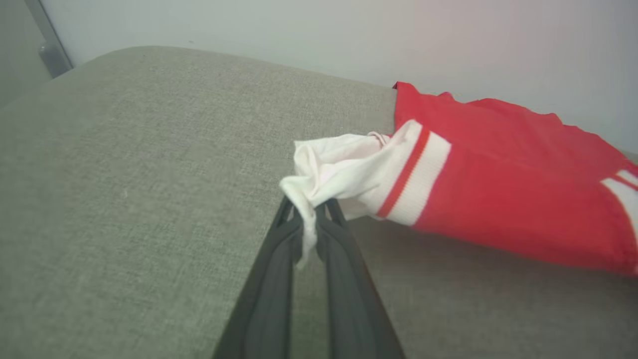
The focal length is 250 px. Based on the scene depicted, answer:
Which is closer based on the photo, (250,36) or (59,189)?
(59,189)

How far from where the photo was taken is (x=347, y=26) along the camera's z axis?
17.10 inches

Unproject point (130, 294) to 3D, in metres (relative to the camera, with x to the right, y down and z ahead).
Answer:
(-0.094, 0.063, 0.119)

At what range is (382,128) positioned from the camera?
24.4 centimetres

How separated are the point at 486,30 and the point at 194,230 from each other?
0.525m

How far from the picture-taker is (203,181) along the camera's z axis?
17.1 centimetres

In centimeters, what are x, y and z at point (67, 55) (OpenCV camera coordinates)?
(-61.4, -28.7, 56.6)

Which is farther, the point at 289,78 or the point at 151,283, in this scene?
the point at 289,78

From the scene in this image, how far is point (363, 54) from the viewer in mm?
463

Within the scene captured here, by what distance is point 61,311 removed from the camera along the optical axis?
0.111m

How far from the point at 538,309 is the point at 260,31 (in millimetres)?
538

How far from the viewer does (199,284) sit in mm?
127

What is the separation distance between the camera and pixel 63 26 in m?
0.517

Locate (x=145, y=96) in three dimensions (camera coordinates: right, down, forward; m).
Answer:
(-0.168, -0.073, 0.235)

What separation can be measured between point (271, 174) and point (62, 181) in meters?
0.142

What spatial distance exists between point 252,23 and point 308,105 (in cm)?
31.0

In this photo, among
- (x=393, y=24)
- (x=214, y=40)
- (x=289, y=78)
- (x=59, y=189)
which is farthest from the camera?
(x=214, y=40)

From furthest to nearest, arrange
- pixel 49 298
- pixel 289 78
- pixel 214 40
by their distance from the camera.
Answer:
pixel 214 40 > pixel 289 78 > pixel 49 298

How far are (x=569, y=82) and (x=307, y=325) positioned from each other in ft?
2.061

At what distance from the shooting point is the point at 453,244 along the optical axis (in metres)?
0.161

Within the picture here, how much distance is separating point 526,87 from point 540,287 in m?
0.470

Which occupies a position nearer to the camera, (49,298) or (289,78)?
(49,298)

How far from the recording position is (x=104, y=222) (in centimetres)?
14.3
